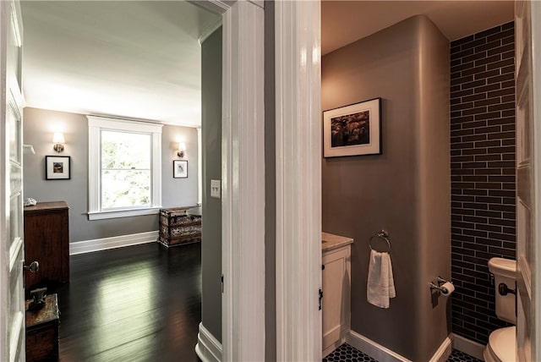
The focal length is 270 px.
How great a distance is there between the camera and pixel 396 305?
1.90 metres

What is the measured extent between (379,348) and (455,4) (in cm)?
234

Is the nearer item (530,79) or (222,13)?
(530,79)

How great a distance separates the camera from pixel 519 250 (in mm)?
760

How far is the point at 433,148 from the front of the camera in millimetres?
1886

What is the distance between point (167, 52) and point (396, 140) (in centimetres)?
200

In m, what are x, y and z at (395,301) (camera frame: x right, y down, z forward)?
(0.87, 0.84, 1.91)

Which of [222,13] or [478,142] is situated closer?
[222,13]

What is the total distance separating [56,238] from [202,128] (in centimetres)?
276

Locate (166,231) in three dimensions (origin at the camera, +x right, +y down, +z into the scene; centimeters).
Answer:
(-192, 93, 505)

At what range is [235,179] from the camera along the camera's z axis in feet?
3.48

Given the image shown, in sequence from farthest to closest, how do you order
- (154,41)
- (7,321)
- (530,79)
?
1. (154,41)
2. (7,321)
3. (530,79)

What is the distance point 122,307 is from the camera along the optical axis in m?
2.78

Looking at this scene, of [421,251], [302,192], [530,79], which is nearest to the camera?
[530,79]

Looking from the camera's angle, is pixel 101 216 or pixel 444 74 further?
pixel 101 216

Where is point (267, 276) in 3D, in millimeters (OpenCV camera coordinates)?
(-12, 387, 1106)

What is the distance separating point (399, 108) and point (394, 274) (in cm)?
115

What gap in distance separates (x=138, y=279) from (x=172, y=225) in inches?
62.0

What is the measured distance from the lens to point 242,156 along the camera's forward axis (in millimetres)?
1047

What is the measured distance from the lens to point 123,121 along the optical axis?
4.90 m

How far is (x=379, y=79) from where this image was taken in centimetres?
195

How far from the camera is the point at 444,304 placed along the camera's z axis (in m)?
2.01

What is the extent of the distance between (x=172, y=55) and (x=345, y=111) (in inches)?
62.3
